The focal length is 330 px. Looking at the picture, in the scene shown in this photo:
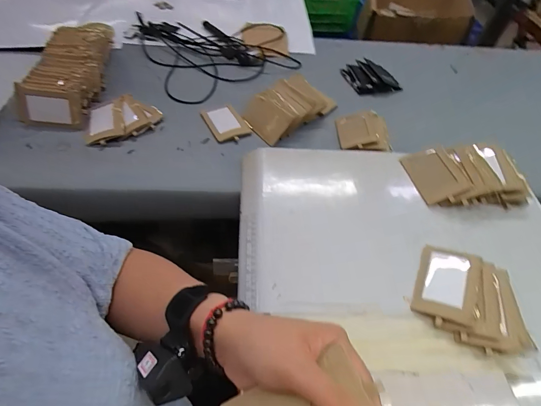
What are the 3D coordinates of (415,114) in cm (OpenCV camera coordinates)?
(62.0, -37.8, 139.1)

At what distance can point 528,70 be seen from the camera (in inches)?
43.88

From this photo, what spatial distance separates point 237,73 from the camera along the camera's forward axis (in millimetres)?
816

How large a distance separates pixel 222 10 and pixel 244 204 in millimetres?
790

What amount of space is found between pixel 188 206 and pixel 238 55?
457 millimetres

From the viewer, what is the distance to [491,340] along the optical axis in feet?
1.311

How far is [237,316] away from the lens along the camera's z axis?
0.262 meters

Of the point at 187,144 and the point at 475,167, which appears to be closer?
the point at 475,167

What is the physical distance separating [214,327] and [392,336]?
10.46 inches

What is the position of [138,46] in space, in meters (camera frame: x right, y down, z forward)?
(-0.337, -0.398, 0.831)

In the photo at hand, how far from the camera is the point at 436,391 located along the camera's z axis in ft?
1.257

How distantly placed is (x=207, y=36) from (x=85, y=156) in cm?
47.7

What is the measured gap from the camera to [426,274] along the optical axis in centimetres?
46.0

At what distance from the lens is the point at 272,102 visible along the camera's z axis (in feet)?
2.246

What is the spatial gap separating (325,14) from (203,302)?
2125 millimetres

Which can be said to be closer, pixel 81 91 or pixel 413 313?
pixel 413 313

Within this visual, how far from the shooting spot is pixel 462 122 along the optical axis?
135.8 cm

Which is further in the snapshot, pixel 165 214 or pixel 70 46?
pixel 70 46

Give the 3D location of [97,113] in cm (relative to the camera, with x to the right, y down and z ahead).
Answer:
(-34.2, -17.7, 64.5)

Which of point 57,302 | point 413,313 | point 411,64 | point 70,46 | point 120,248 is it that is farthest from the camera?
point 411,64

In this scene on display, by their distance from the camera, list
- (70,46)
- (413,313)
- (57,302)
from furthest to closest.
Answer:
(70,46), (413,313), (57,302)

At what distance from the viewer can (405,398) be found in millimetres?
378

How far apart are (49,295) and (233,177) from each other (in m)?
0.369
